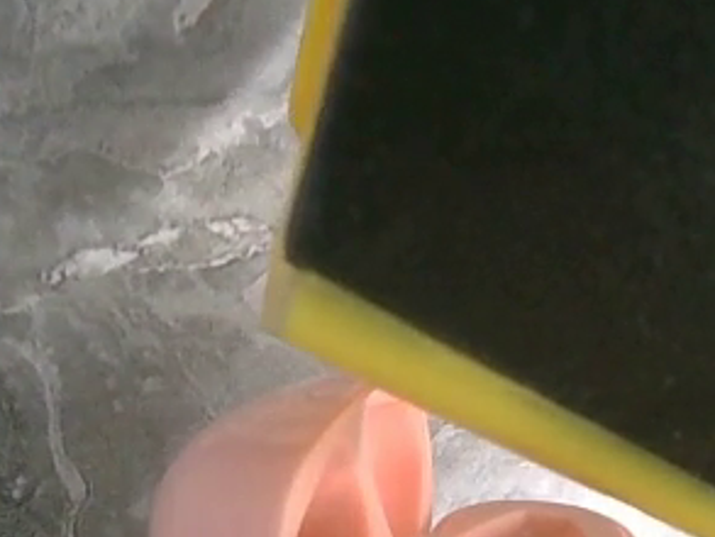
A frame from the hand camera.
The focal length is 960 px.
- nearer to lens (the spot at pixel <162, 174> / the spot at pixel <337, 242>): spot at pixel <337, 242>
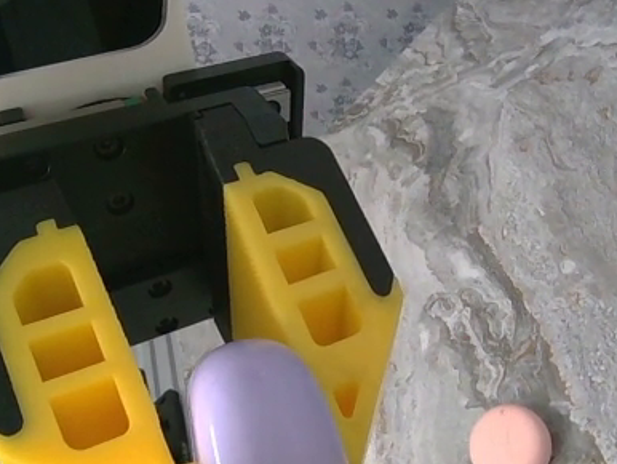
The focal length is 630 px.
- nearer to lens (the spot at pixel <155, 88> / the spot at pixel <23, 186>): spot at pixel <23, 186>
